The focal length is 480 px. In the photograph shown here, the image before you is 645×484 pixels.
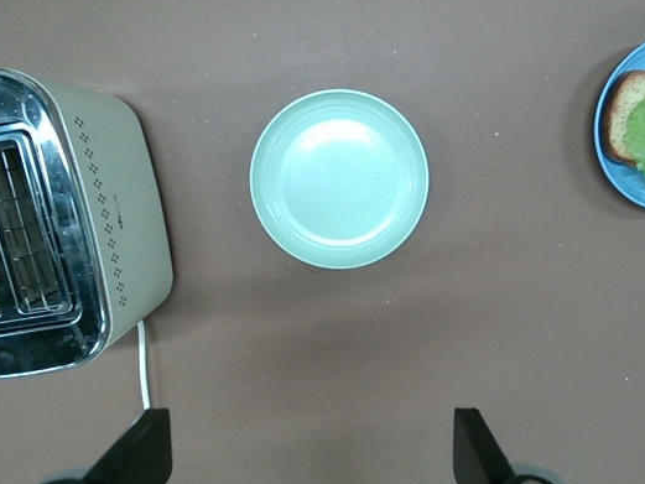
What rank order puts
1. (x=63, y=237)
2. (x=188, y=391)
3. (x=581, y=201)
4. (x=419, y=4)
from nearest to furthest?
(x=63, y=237)
(x=419, y=4)
(x=581, y=201)
(x=188, y=391)

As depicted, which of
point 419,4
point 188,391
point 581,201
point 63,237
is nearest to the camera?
point 63,237

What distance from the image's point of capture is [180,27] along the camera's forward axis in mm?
534

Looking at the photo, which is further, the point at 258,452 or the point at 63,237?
the point at 258,452

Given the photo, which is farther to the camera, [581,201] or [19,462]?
[19,462]

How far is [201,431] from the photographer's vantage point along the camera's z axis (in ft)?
2.046

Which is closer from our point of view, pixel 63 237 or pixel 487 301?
pixel 63 237

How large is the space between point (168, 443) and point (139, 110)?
480 millimetres

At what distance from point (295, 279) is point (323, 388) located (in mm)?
146

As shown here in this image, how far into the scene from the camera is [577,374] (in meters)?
0.592

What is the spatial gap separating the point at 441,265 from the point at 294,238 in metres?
0.179

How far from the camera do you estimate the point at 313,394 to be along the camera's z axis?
0.609m

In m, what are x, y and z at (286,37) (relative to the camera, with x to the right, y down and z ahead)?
(-0.040, -0.227, 0.532)

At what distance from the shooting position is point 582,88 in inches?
20.89

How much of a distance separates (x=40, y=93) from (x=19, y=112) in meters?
0.021

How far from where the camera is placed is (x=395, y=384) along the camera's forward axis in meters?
0.602

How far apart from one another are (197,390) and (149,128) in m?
0.326

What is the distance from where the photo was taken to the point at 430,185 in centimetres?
55.6

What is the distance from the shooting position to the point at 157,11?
0.532 meters

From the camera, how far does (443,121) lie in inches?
21.35

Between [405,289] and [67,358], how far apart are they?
1.180 ft

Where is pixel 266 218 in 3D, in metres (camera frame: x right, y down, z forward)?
(-0.063, -0.027, 0.550)

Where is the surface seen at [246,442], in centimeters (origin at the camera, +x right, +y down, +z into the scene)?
(-9.7, 25.9, 62.4)
